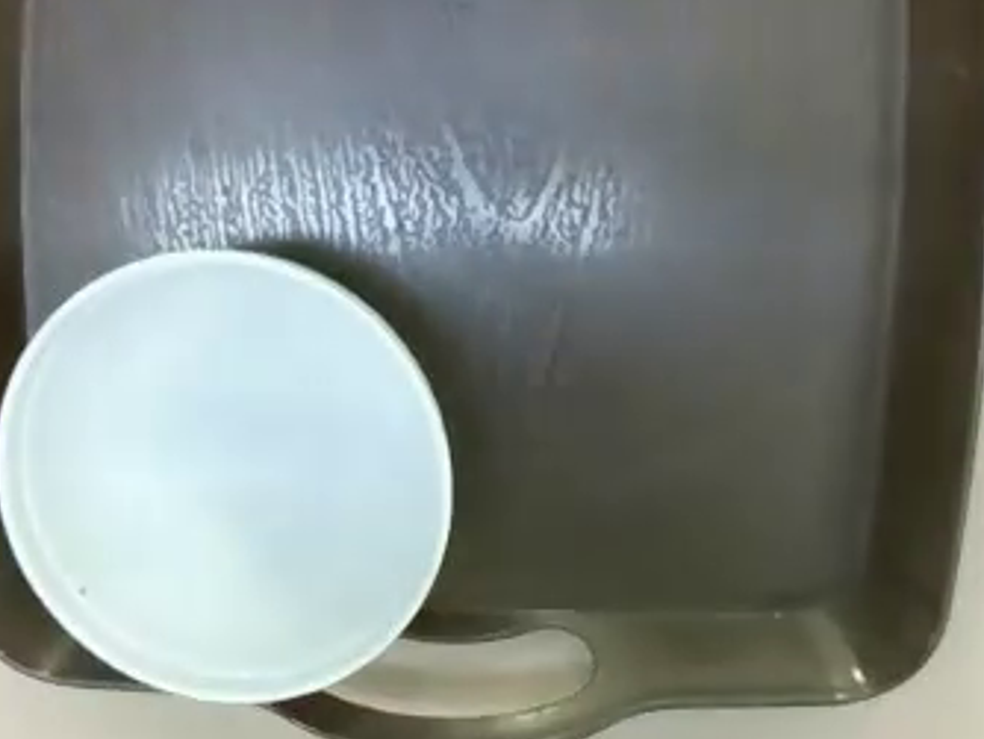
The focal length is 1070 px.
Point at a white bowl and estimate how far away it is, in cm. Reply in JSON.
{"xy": [228, 478], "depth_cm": 27.4}
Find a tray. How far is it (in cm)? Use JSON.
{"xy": [628, 113], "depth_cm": 27.8}
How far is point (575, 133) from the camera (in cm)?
27.9
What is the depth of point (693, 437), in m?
0.30
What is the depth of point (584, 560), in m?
0.32
